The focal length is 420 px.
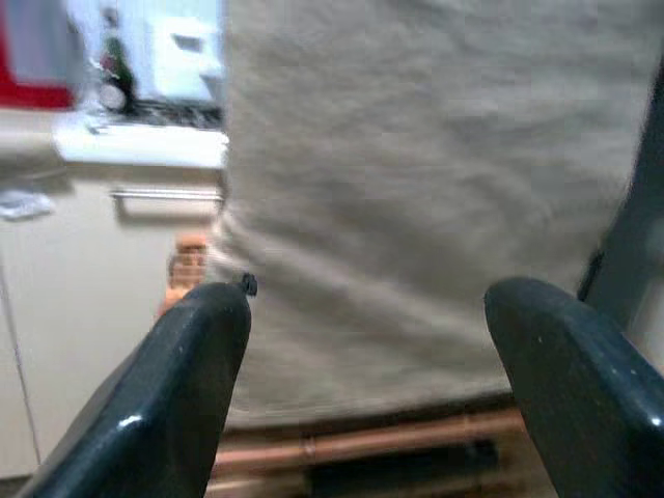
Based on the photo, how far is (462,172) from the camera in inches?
11.78

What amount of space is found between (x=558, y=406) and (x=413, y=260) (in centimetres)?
25.2

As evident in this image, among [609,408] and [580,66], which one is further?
[580,66]

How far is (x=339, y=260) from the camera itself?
31.3cm

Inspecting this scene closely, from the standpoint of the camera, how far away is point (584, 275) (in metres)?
0.378

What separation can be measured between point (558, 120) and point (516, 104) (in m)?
0.039

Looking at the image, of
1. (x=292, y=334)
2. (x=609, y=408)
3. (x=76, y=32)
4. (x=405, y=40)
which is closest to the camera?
(x=609, y=408)

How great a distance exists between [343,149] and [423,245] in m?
0.096

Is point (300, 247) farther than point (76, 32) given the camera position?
No

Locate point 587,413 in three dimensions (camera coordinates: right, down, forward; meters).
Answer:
(0.039, 0.025, 0.065)

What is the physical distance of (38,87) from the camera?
2.903 ft

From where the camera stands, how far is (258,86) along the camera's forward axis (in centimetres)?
26.7

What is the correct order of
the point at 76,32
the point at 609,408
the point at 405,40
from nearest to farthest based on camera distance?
the point at 609,408 → the point at 405,40 → the point at 76,32

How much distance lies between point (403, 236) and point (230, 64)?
16.6cm

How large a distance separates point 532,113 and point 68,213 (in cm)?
70.5

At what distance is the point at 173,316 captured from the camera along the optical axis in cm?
7.5

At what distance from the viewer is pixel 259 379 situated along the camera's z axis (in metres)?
0.354

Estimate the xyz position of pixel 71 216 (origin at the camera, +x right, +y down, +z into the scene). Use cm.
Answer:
(-43.8, -5.7, 69.9)

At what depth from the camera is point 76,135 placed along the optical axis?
651 mm

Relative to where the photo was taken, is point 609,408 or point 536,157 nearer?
point 609,408

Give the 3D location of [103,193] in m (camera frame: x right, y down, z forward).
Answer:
(-0.384, -0.095, 0.698)

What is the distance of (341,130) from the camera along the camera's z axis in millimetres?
273

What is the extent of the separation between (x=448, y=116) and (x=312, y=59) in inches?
3.80
